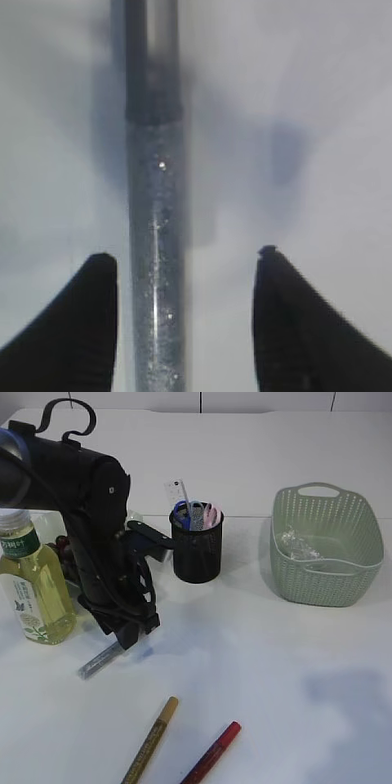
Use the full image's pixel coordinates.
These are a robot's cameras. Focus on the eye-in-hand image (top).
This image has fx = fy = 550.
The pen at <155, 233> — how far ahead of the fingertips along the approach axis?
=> 17 millimetres
